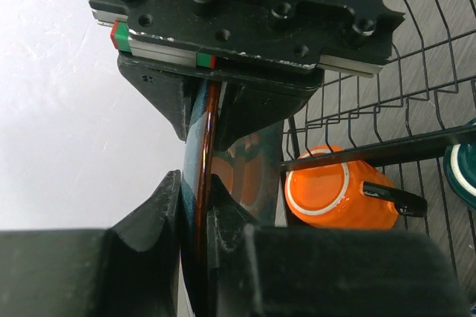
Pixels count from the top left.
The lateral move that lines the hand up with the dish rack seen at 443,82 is 29 centimetres to the right.
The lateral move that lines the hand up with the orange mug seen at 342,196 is 14 centimetres to the right.
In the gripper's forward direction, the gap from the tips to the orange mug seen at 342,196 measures 7 centimetres.
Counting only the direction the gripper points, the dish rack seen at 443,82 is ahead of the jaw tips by 20 centimetres.
